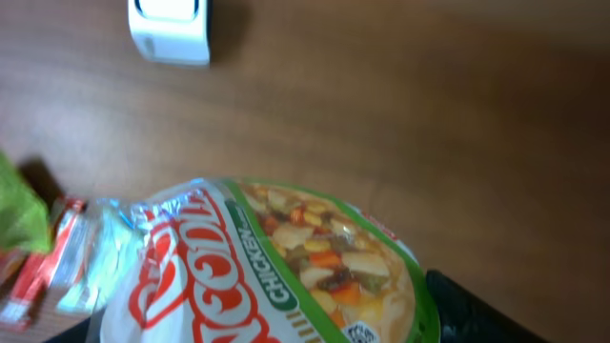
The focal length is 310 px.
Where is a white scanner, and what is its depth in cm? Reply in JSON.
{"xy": [168, 22], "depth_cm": 36.3}
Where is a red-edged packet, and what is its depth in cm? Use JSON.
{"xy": [39, 271], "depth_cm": 34.5}
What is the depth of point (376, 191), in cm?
42.2
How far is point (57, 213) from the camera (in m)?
0.37
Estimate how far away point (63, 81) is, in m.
0.40
